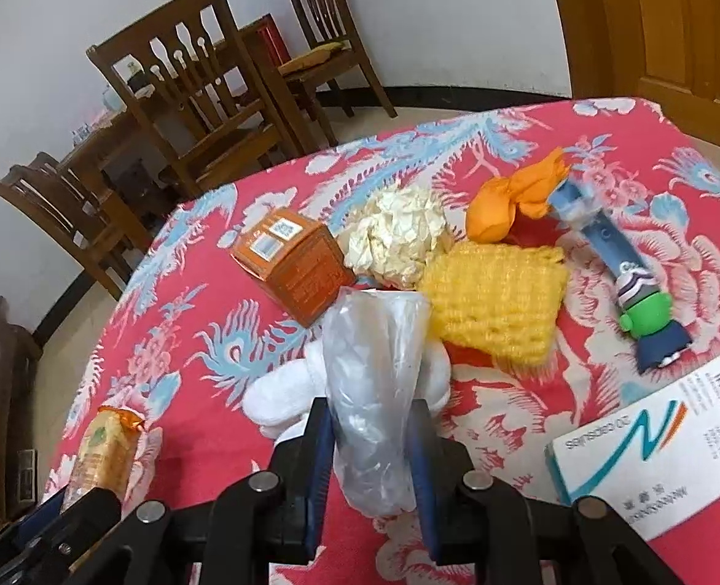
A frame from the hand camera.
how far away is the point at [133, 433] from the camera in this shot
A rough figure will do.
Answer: about 15 cm
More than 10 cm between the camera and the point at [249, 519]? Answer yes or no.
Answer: no
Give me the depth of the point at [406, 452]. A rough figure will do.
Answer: about 10 cm
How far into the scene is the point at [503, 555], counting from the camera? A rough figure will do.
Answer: about 5 cm
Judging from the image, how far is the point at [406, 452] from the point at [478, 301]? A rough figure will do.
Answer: about 6 cm
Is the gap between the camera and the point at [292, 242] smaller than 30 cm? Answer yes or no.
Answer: yes
